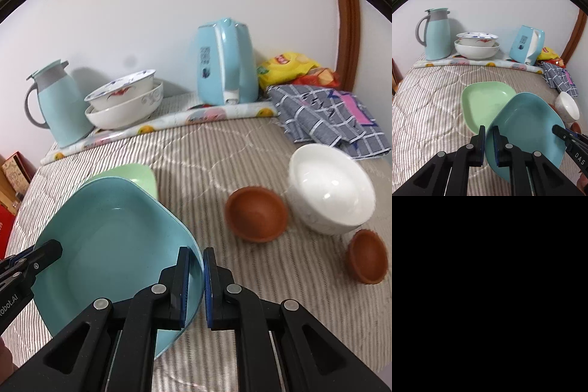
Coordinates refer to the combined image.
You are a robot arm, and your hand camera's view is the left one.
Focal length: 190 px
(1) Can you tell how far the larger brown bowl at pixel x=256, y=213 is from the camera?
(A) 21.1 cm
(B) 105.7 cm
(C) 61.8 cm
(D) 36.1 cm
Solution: (A) 21.1 cm
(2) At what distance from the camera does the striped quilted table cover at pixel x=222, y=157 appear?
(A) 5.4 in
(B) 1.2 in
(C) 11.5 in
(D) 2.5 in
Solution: (C) 11.5 in
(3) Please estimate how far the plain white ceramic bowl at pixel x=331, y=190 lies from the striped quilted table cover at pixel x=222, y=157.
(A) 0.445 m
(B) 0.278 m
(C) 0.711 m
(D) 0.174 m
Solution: (D) 0.174 m
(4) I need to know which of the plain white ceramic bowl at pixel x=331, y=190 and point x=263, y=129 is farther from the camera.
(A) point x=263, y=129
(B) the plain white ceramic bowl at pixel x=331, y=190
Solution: (A) point x=263, y=129
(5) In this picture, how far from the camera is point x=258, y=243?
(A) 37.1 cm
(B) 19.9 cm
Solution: (B) 19.9 cm
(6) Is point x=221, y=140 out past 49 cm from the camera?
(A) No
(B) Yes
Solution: (A) No
